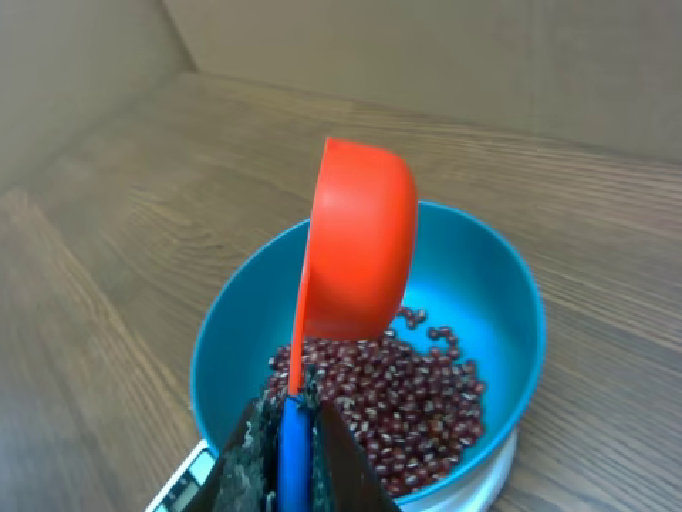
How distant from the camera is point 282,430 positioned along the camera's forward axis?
0.255 ft

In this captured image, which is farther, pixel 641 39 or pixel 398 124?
pixel 398 124

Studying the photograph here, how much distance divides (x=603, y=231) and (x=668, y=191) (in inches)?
2.33

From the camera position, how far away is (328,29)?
20.86 inches

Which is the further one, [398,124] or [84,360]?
[398,124]

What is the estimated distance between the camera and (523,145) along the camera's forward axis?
0.435m

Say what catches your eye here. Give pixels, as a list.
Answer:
- orange scoop [361,243]

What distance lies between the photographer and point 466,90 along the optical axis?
457 mm

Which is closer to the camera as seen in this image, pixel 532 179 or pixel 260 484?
pixel 260 484

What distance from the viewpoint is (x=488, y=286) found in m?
0.247

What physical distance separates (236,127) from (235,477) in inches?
25.21

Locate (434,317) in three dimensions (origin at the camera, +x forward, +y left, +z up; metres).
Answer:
(0.282, -0.055, -0.037)

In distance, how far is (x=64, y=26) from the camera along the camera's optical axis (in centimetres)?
72.8

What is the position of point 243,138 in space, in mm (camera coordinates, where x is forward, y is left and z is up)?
(616, 133, 159)

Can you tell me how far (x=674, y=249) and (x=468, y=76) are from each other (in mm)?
230

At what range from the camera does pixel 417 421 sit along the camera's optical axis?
0.228 meters

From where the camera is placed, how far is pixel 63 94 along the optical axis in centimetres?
77.7

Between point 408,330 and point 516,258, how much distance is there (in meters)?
0.089
